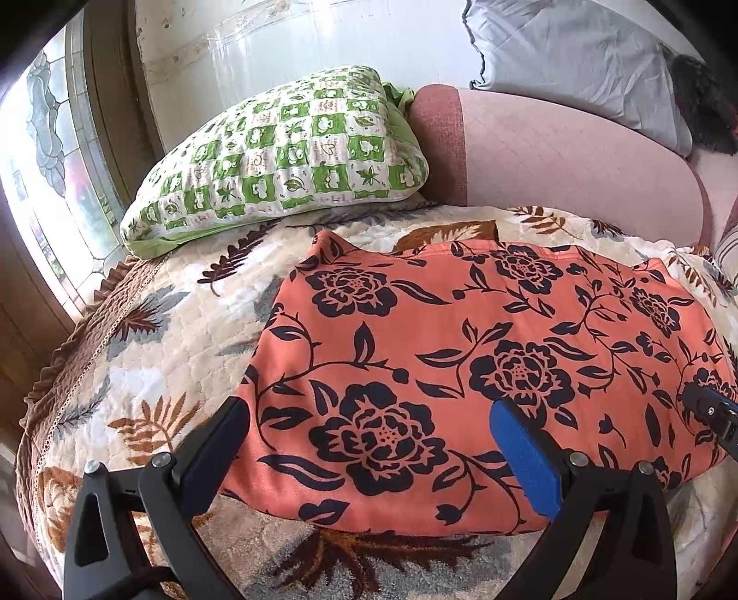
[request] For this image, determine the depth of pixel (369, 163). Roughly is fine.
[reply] 31 cm
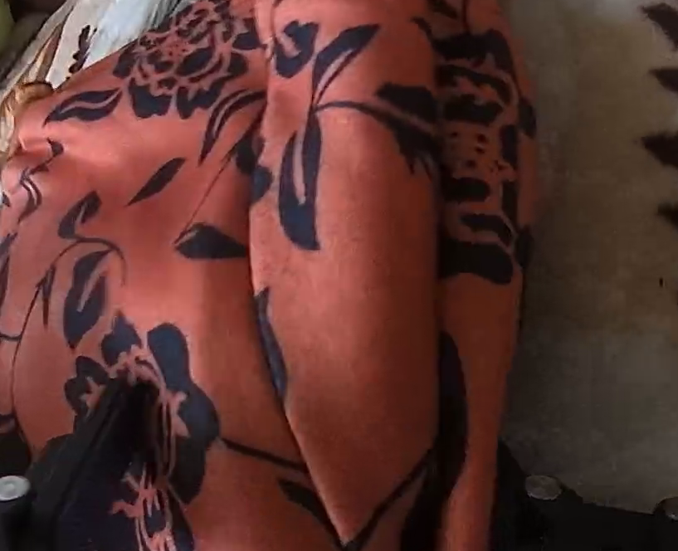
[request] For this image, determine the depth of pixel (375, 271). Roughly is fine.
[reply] 8 cm
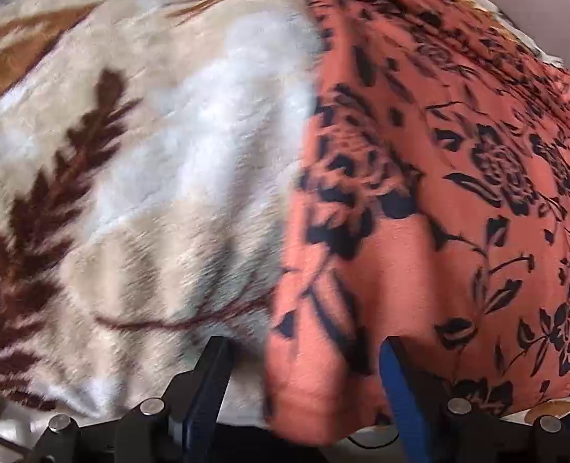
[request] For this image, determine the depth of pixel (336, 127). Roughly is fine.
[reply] 12 cm
